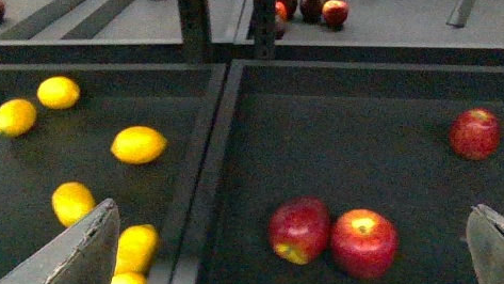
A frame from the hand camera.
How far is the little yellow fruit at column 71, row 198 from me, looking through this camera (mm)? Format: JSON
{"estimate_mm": 623}
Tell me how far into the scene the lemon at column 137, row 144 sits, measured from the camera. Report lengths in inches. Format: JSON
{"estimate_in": 28.5}
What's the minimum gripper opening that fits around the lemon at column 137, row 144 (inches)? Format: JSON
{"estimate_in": 3.6}
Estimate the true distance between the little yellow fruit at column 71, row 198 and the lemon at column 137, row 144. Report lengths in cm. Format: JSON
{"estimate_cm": 14.3}
